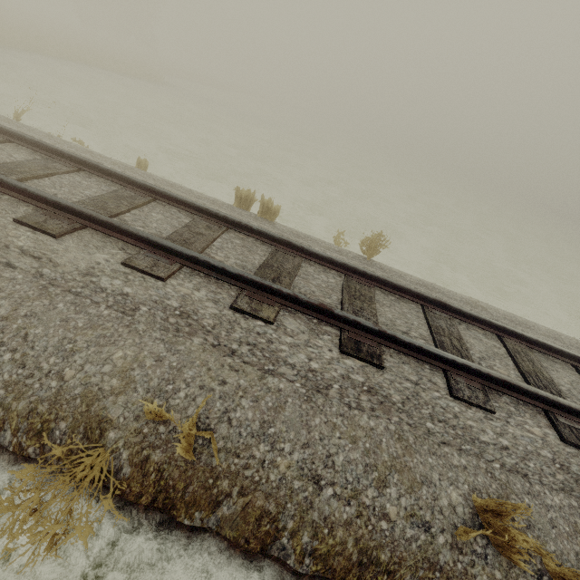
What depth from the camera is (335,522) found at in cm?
235

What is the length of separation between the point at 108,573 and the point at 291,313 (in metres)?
2.84

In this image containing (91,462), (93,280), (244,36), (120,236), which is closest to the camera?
(91,462)

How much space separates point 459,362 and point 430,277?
699cm

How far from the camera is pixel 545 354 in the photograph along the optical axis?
16.8ft

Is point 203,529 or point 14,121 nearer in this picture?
point 203,529

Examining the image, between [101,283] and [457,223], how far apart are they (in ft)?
70.1

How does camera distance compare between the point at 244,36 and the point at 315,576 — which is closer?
the point at 315,576

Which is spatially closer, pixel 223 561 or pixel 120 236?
pixel 223 561

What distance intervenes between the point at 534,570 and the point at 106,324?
4.41 m

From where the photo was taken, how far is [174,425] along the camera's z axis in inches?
96.7

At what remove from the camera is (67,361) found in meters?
2.58

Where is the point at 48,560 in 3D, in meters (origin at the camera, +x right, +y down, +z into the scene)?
(-1.89, 2.11, 2.27)

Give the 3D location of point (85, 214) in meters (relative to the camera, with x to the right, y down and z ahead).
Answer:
(-2.65, -0.98, 3.76)

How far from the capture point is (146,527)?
7.78ft

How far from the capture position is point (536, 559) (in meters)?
2.47

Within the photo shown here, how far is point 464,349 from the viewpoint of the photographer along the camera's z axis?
4.30 metres

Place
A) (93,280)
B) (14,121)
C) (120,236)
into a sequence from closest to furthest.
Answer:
(93,280) < (120,236) < (14,121)
